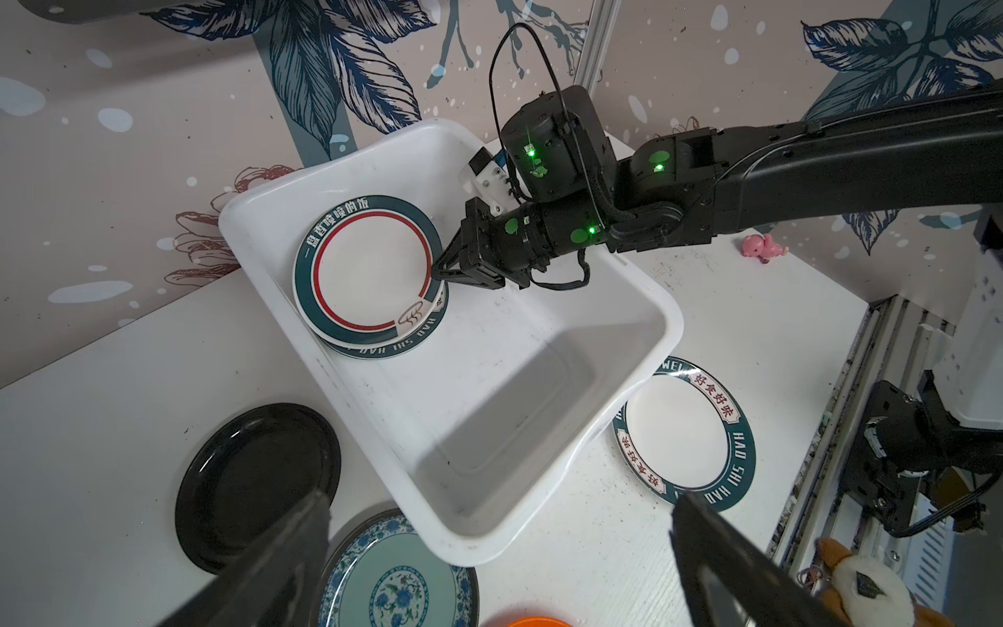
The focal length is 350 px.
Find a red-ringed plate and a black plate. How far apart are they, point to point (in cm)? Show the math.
Red-ringed plate: pixel (369, 272), depth ≈ 45.1 cm
Black plate: pixel (257, 486), depth ≈ 36.7 cm
Offset in the image plane ≈ 23.2 cm
Depth offset = 45.1 - 36.7 = 8.4 cm
Total distance = √(offset in the image plane² + depth offset²) = √(23.2² + 8.4²) = 24.7 cm
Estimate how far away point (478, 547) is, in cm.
24.4
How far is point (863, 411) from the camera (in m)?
0.493
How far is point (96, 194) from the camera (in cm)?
37.3
